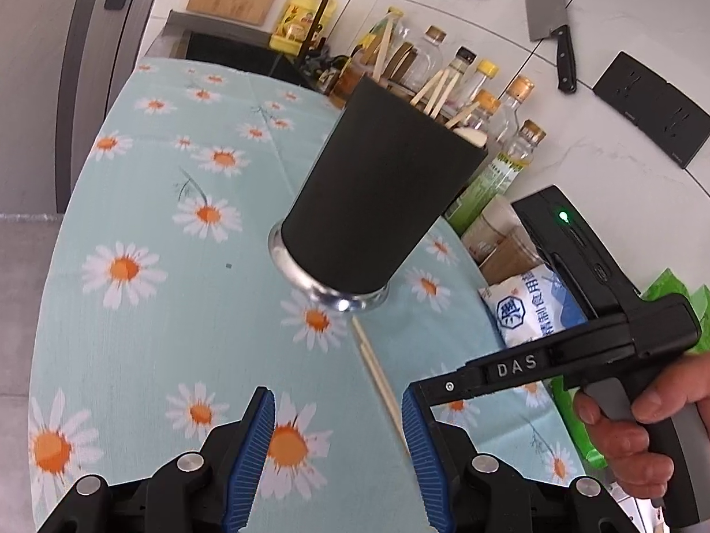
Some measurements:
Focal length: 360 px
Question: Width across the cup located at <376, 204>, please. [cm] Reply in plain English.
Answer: The physical width of the cup located at <376, 204> comes out to 9.7 centimetres.

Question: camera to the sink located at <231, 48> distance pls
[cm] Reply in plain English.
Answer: The range from the camera to the sink located at <231, 48> is 82.8 centimetres.

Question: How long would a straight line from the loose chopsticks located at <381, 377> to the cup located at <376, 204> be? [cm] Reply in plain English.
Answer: The cup located at <376, 204> lies at a distance from the loose chopsticks located at <381, 377> of about 12.6 centimetres.

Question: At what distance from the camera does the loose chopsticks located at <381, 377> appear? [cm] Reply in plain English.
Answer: Seen from the camera, the loose chopsticks located at <381, 377> lies at a depth of 26.4 centimetres.

